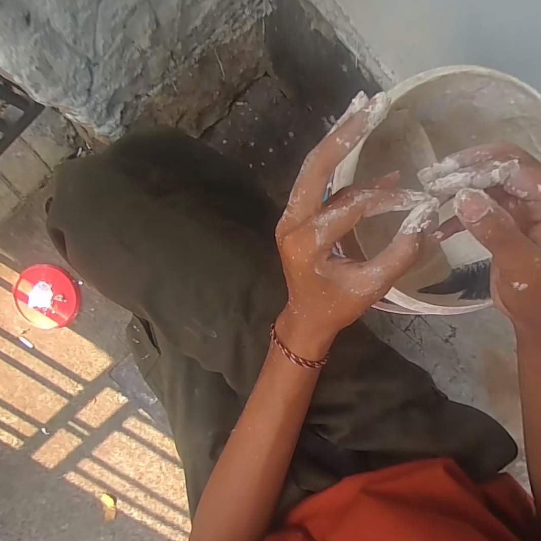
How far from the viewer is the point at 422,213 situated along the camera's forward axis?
0.215 meters

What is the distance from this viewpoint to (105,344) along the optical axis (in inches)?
40.29

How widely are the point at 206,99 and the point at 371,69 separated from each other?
415 mm

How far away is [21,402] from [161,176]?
1.055m

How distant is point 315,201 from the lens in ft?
0.751

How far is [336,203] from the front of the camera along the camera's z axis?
21.8 centimetres

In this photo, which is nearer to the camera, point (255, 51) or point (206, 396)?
point (206, 396)

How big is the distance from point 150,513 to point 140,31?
4.022ft

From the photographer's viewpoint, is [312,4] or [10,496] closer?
[312,4]

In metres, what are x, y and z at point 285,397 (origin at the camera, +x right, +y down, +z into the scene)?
(0.012, 0.101, 0.274)

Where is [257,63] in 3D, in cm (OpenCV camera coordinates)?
(-3.2, -48.3, 87.1)

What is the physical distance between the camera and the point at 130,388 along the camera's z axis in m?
0.480

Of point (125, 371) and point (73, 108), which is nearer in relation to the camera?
point (125, 371)

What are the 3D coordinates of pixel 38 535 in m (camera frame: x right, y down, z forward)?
(-0.717, 0.817, 1.020)

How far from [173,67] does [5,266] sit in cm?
75.9

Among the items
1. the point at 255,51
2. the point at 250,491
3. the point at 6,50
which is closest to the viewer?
the point at 250,491

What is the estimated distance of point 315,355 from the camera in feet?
0.867

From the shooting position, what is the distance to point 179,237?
0.296 m

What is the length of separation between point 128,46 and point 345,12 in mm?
333

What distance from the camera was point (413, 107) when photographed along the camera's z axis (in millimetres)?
336

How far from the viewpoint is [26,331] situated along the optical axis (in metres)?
1.006

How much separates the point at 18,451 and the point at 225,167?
107.9cm

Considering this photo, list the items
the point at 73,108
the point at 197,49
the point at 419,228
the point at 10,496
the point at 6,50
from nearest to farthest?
the point at 419,228 → the point at 6,50 → the point at 73,108 → the point at 197,49 → the point at 10,496
